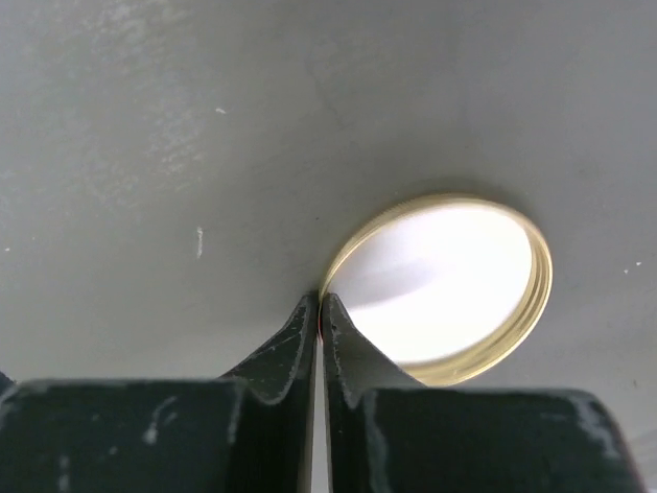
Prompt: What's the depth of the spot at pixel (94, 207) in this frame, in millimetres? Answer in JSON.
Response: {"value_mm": 121}

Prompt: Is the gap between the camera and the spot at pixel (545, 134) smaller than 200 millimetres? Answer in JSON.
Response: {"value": true}

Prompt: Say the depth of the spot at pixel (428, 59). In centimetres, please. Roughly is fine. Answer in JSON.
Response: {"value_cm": 11}

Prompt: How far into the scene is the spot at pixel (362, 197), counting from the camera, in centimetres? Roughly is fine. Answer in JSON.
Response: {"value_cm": 13}

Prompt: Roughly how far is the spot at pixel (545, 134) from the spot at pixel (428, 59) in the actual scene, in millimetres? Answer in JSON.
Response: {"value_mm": 46}

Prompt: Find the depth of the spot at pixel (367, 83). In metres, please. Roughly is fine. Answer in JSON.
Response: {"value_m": 0.11}

